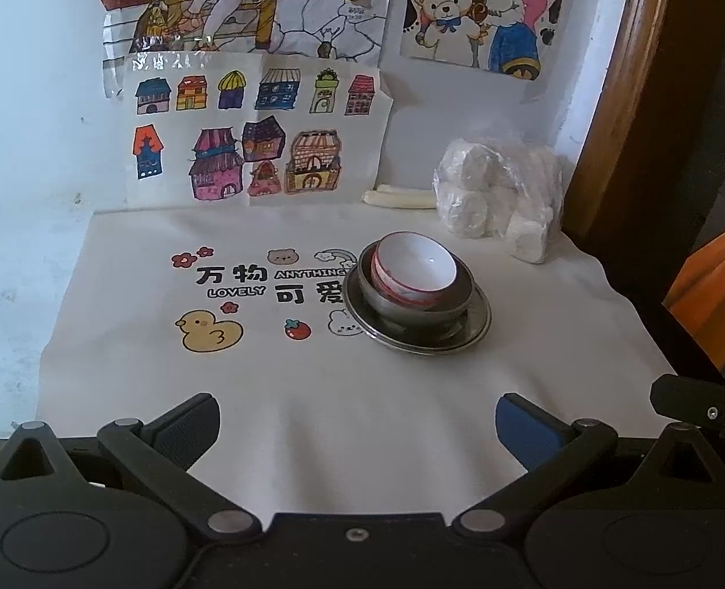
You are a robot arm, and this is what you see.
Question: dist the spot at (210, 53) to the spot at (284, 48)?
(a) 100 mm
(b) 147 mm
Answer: (a) 100 mm

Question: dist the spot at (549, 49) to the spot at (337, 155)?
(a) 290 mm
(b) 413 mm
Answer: (b) 413 mm

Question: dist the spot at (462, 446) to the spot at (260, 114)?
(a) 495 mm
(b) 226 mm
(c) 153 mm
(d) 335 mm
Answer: (a) 495 mm

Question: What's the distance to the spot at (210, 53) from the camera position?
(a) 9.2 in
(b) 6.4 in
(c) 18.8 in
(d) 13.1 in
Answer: (c) 18.8 in

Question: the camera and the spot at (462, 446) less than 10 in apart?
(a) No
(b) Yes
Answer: (a) No

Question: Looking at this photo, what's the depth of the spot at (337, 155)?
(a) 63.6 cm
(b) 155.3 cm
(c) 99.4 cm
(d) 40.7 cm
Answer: (a) 63.6 cm

